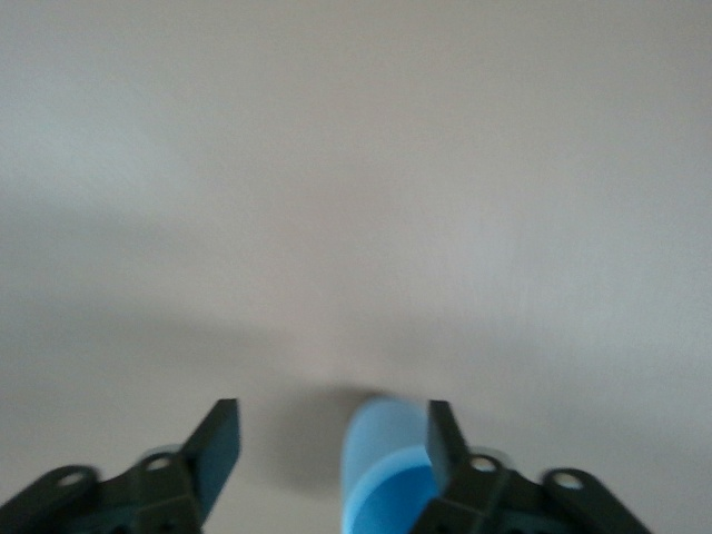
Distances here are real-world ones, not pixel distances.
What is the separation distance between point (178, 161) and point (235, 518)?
0.236 meters

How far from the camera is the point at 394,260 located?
288 mm

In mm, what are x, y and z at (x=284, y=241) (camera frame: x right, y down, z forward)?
(-49, -19, 279)

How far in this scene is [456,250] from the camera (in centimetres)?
29.2

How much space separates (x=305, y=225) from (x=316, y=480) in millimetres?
171

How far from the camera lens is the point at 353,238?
28.4 centimetres

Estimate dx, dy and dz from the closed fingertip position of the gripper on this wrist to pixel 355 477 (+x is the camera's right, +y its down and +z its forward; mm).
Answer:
(8, 38, 44)

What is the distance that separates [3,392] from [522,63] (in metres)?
0.396

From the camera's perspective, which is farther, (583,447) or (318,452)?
(583,447)

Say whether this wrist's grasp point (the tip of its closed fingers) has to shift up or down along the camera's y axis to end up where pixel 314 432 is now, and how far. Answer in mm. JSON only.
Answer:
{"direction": "down", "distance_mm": 45}

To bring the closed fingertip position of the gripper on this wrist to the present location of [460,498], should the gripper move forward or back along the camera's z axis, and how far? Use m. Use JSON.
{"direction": "back", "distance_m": 0.066}

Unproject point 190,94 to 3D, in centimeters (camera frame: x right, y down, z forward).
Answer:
(-10.6, -11.1, 26.8)

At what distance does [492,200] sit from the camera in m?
0.293

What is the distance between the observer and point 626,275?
12.08 inches

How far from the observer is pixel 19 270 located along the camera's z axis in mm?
262

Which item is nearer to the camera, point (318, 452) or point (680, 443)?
point (318, 452)

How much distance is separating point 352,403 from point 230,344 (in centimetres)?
8.9

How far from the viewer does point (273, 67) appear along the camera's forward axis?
0.273 metres

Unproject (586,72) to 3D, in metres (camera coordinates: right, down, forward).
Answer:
(0.158, -0.138, 0.296)

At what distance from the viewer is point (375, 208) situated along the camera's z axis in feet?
0.934

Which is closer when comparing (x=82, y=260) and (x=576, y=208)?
(x=82, y=260)

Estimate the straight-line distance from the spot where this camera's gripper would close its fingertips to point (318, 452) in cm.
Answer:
13.9

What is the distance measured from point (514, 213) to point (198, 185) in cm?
21.0

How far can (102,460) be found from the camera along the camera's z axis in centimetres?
27.3

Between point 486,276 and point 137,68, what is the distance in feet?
0.855
